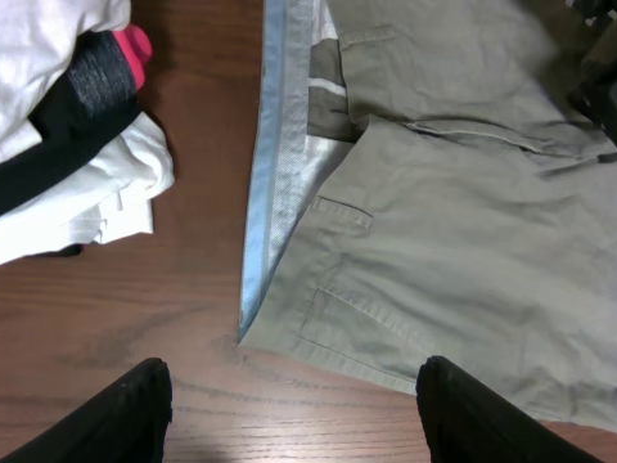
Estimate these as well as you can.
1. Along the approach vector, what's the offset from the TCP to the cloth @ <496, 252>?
About 244 mm.
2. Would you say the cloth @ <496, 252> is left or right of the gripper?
Right.
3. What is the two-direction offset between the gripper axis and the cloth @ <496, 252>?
Right: 173 mm, then down: 102 mm.
